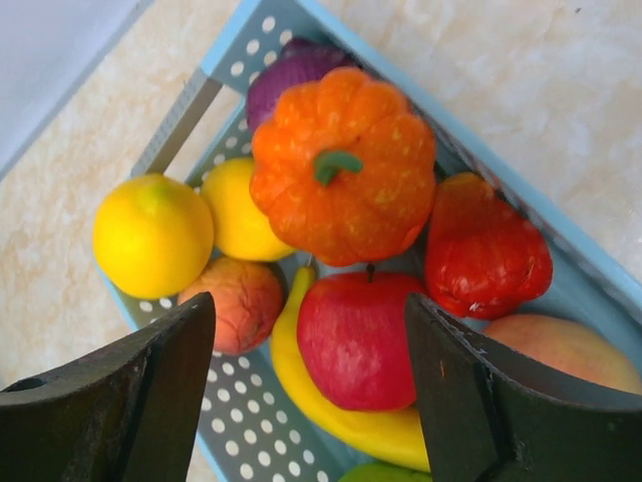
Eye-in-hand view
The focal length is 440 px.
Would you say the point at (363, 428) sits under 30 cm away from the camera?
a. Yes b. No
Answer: a
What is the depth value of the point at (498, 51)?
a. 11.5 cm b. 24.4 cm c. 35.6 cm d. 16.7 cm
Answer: b
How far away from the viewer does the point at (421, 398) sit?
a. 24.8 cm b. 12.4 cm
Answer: b
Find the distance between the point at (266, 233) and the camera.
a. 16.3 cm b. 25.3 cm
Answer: b
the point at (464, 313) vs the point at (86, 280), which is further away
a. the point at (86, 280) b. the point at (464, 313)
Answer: a
